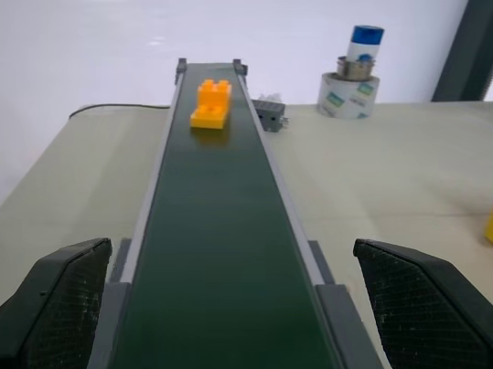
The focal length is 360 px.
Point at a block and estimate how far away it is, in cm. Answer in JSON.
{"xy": [211, 113], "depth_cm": 30.4}
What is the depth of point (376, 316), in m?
0.095
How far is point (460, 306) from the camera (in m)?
0.065
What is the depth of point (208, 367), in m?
0.113
